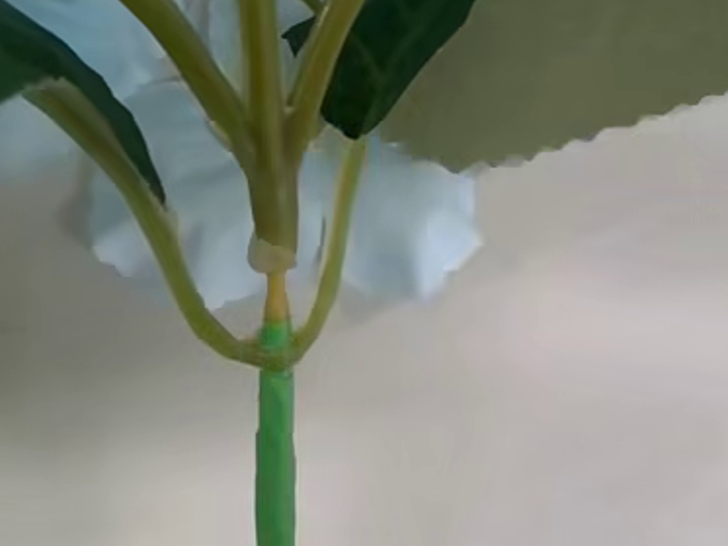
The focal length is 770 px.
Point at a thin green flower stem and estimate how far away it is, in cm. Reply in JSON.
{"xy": [350, 172], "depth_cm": 12.6}
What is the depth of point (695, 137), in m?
0.13
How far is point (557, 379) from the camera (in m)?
0.14
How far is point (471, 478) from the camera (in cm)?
13.7
